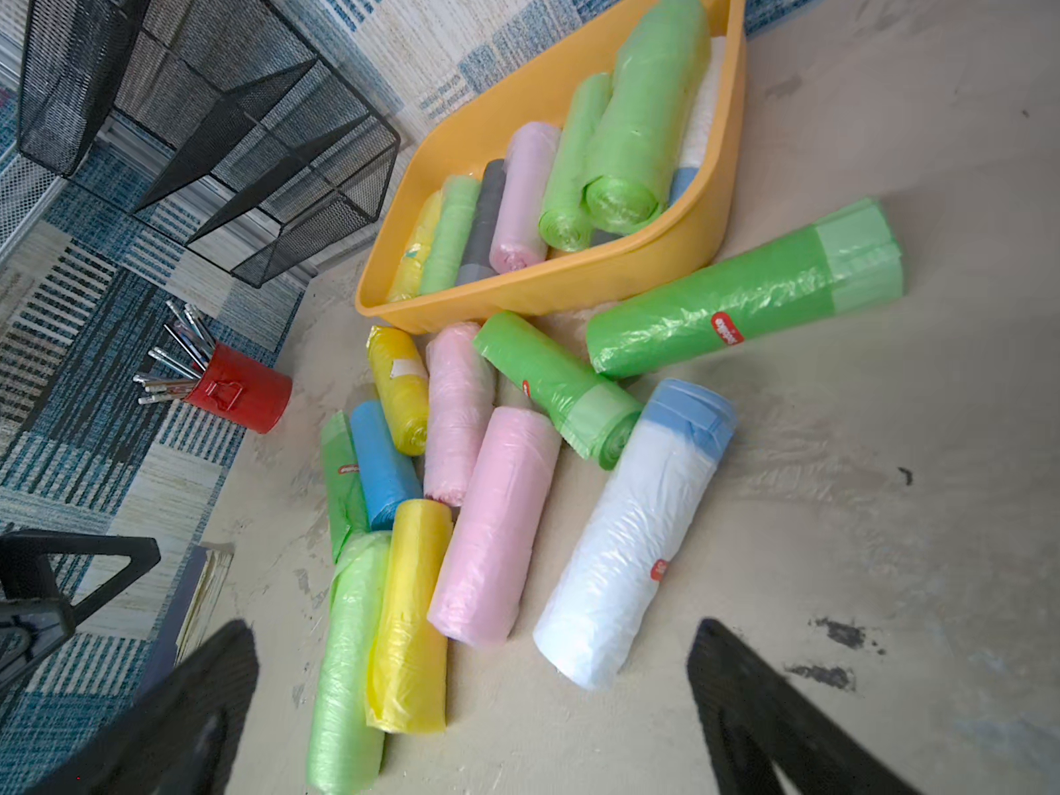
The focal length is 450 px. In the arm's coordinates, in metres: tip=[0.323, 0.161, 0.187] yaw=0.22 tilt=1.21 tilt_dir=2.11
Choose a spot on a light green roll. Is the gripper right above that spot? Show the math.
Light green roll: pixel (662, 59)
Going straight down, the gripper lands at: (717, 704)
Gap right in the image ≈ 0.088 m (measured parallel to the ground, though from here the point appears left of the landing spot)
Gap up in the image ≈ 0.304 m
Image right, in the arm's axes = (cos(yaw), sin(yaw)) = (cos(0.22), sin(0.22)) = (0.976, 0.218)
Image up, in the arm's axes = (-sin(yaw), cos(yaw)) = (-0.218, 0.976)
Move = gap right · image right + gap up · image up = 0.088 · (0.976, 0.218) + 0.304 · (-0.218, 0.976) = (0.020, 0.316) m
Target = tip + move = (0.323, 0.161) + (0.020, 0.316) = (0.343, 0.477) m
Distance to move = √(0.020² + 0.316²) = 0.317 m
Lined up (within 0.02 m)? 0.317 ≥ 0.02, so no
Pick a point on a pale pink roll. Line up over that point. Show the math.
Pale pink roll: pixel (489, 550)
Going straight down, the gripper lands at: (717, 704)
Gap right in the image ≈ -0.094 m
Gap up in the image ≈ 0.072 m
Image right, in the arm's axes = (cos(yaw), sin(yaw)) = (cos(0.22), sin(0.22)) = (0.976, 0.218)
Image up, in the arm's axes = (-sin(yaw), cos(yaw)) = (-0.218, 0.976)
Move = gap right · image right + gap up · image up = -0.094 · (0.976, 0.218) + 0.072 · (-0.218, 0.976) = (-0.107, 0.050) m
Target = tip + move = (0.323, 0.161) + (-0.107, 0.050) = (0.216, 0.211) m
Distance to move = √((-0.107)² + 0.050²) = 0.118 m
Lined up to begin with (within 0.02 m)? 0.118 ≥ 0.02, so no
